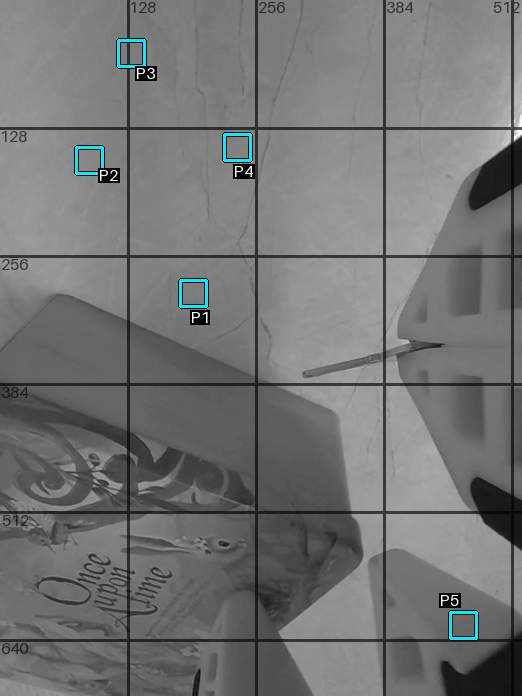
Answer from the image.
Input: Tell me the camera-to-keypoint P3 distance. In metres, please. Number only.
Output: 0.155
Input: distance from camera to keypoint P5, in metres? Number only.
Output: 0.107
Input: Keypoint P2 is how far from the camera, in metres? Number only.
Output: 0.176
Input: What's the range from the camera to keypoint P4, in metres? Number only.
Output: 0.170
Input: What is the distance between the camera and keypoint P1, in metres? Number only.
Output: 0.208
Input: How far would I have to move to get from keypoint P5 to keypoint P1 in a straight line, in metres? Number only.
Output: 0.164
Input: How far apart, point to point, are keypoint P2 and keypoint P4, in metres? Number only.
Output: 0.062
